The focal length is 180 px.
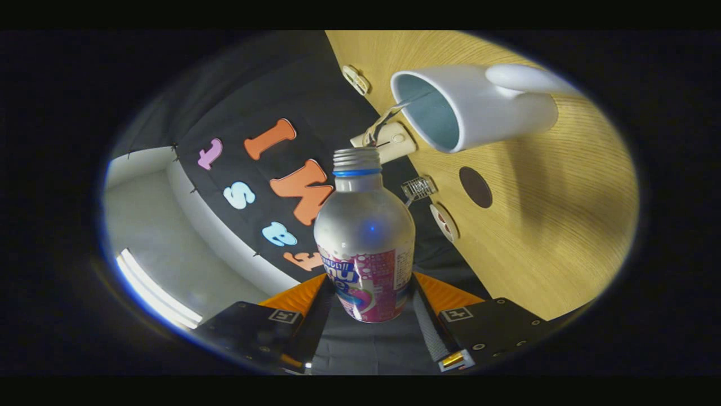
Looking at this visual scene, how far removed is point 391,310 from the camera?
12.5cm

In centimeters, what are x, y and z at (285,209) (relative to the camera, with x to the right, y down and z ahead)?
(-43.8, -0.7, 96.5)

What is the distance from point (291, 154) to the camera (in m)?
0.817

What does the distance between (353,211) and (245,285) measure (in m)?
2.389

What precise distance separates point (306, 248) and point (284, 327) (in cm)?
112.0

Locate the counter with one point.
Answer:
(552, 226)

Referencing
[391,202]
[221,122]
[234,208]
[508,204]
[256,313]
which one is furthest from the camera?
[234,208]

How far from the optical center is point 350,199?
10.3cm

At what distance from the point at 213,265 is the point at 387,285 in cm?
218.4

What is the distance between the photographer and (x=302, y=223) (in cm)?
101.0

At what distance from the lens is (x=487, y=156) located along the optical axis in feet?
0.605

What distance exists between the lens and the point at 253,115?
0.686 m

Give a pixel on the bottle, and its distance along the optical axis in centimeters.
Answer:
(365, 248), 9.8 centimeters

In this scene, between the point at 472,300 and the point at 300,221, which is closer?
the point at 472,300

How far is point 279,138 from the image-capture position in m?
0.769

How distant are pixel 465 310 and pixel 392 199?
84 mm

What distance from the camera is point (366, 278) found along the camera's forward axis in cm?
10.6

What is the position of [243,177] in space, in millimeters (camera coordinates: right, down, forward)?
(-675, -212, 853)

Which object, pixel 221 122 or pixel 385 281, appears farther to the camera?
pixel 221 122

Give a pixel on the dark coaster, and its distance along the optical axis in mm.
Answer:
(475, 187), 273 mm

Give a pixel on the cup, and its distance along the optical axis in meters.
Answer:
[474,107], 0.063 meters
